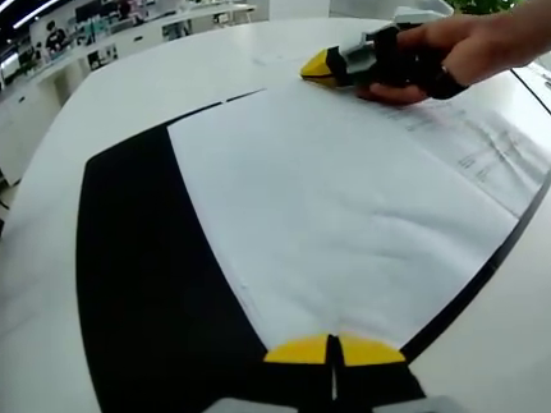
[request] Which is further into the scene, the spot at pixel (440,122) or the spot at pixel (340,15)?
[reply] spot at pixel (340,15)
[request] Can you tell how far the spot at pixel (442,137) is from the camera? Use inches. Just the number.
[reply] 8.6
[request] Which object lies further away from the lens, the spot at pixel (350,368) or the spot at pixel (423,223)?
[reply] spot at pixel (423,223)
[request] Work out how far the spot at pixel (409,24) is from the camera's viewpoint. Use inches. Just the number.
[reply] 8.6
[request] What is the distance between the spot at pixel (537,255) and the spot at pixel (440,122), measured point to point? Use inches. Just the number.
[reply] 6.9
